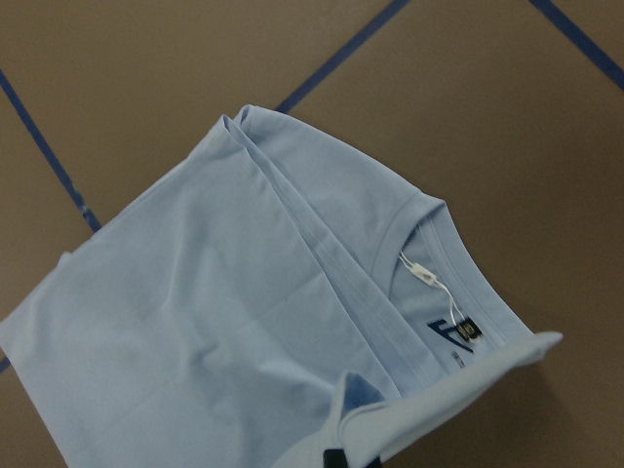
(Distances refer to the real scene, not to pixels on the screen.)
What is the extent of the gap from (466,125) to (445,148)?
0.02 m

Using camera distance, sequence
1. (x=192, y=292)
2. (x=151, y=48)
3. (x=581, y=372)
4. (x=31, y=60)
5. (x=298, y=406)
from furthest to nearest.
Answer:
1. (x=31, y=60)
2. (x=151, y=48)
3. (x=192, y=292)
4. (x=298, y=406)
5. (x=581, y=372)

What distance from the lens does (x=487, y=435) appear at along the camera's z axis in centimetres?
31.4

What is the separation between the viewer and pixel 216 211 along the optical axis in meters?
0.38

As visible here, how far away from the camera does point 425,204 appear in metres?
0.33

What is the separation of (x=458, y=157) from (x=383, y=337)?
14.5cm

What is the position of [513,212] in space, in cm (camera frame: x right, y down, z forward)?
(14.2, -1.5, 32.1)

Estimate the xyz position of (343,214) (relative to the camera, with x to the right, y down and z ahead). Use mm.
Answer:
(24, -14, 352)

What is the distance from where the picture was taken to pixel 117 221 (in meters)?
0.41

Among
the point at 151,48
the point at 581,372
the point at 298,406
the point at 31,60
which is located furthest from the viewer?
the point at 31,60

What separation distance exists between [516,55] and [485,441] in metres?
0.28

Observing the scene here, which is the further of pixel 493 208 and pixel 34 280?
pixel 34 280

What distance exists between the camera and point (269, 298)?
0.36 metres

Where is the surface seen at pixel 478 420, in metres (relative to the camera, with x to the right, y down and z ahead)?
(0.116, 0.132, 0.316)

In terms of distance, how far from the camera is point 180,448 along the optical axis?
0.37 m

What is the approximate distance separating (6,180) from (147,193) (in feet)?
0.54

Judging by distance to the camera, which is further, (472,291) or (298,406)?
(298,406)

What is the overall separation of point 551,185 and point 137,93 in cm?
35.4

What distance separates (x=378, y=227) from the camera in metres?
0.34

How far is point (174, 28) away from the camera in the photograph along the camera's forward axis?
406 mm

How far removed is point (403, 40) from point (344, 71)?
5.0 cm

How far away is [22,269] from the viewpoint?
432mm

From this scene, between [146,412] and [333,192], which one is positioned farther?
[146,412]
